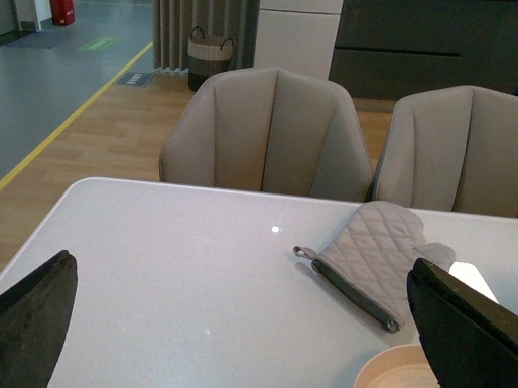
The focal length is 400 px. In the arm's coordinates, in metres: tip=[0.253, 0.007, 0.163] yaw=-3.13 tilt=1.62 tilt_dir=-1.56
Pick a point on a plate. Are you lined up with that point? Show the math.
Plate: pixel (395, 386)
Where the gripper would land, going straight down: below the image
Offset right in the image ≈ 0.209 m
Offset up in the image ≈ 0.199 m
Image right, in the arm's axes = (cos(yaw), sin(yaw)) = (cos(-3.13), sin(-3.13)) = (-1.000, -0.012)
Image up, in the arm's axes = (-sin(yaw), cos(yaw)) = (0.012, -1.000)
Move = offset right × image right + offset up × image up = 0.209 × (-1.000, -0.012) + 0.199 × (0.012, -1.000) = (-0.207, -0.202) m
Target = tip + move = (0.253, 0.007) + (-0.207, -0.202) = (0.046, -0.195) m
Length of the move = √((-0.207)² + (-0.202)²) = 0.289 m
Lined up (within 0.02 m)? 0.289 ≥ 0.02, so no
